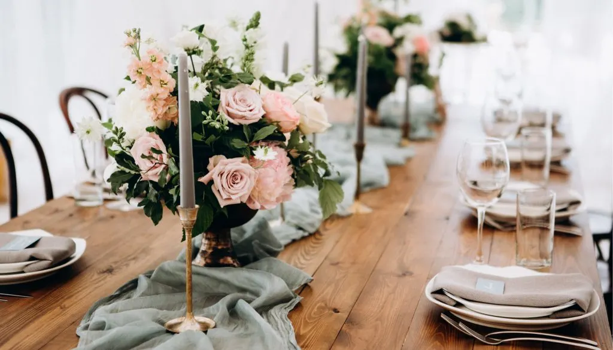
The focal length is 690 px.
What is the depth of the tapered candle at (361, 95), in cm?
174.1
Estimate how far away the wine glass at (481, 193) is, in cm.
131.1
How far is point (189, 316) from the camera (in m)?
1.011
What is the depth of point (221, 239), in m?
1.267
